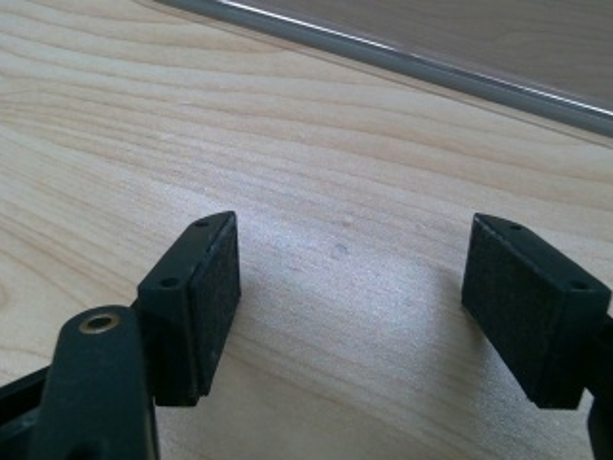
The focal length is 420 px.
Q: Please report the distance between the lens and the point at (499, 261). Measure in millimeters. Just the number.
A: 79
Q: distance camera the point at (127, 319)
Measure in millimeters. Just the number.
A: 64
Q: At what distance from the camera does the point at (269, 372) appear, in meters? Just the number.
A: 0.097
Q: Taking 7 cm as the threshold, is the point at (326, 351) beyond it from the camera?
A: yes
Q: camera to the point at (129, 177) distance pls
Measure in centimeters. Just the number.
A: 12.6
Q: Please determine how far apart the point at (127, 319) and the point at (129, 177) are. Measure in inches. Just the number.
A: 2.9
